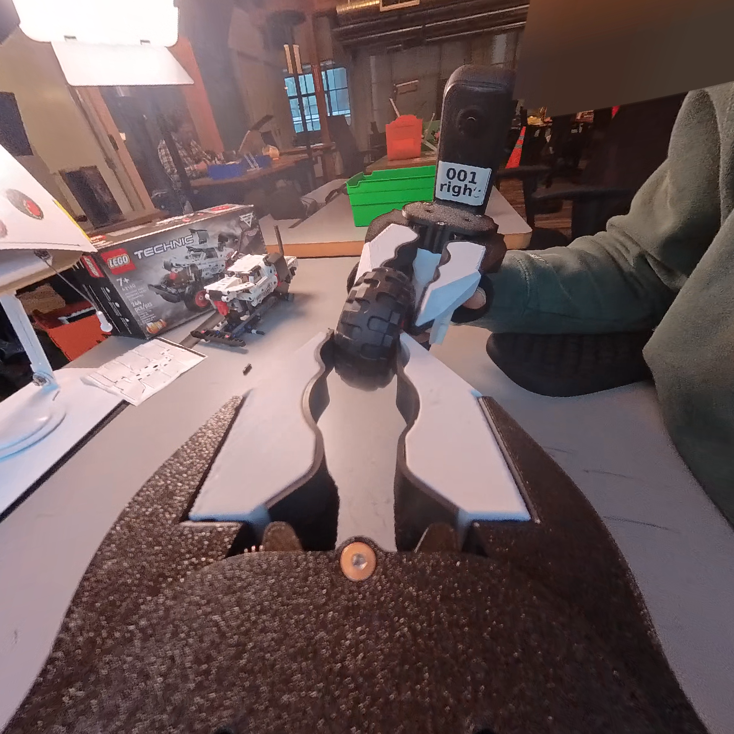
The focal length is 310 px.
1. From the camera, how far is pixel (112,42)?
~481 millimetres.
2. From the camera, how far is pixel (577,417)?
~286 millimetres.
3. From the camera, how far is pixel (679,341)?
~243 millimetres.
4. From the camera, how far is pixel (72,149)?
~3341 millimetres.
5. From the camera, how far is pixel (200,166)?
~2736 millimetres.
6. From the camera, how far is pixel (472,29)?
~4608 millimetres.
